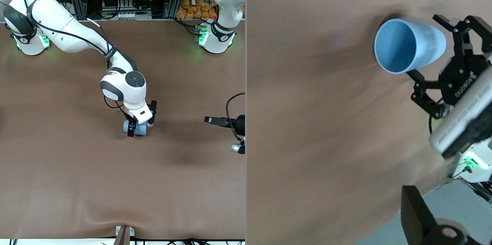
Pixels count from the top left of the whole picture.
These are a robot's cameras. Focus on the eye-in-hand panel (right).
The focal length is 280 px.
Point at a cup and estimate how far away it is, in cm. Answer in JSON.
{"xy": [406, 45], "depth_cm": 45.1}
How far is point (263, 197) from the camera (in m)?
0.482
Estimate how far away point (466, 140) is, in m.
0.311
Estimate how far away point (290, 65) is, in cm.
36.7
